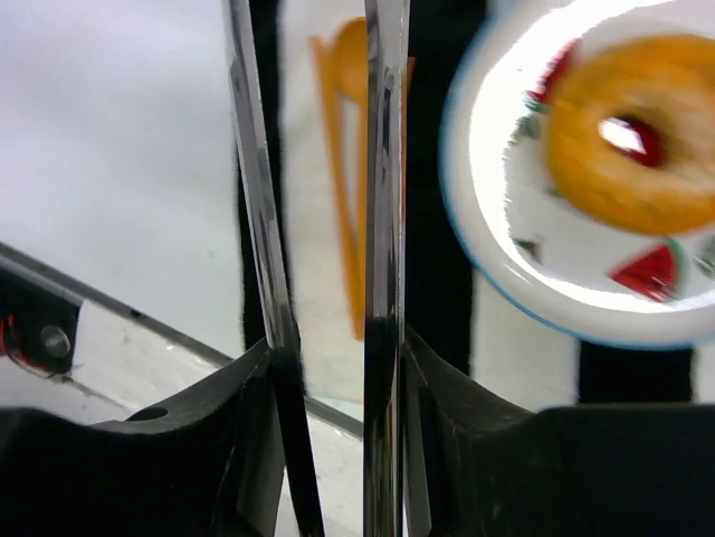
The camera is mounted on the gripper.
Of the two, the bread near (631,134) and the white plate near (503,270), which is closest to the camera? Answer: bread
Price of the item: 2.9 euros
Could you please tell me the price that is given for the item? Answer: 2.9 euros
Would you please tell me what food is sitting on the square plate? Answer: The plate is actually round, and it holds a ring-shaped item that looks like a bagel or doughnut.
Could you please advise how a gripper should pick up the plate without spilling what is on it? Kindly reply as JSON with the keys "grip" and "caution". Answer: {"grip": "Hold the rim firmly and lift slowly", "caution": "Keep it level so the food does not slide off"}
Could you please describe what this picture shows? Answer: Two gripper fingers reach over a black-and-white striped surface with an orange-brown spoon and a blue-rimmed white plate holding a ring-shaped, golden-brown food item.
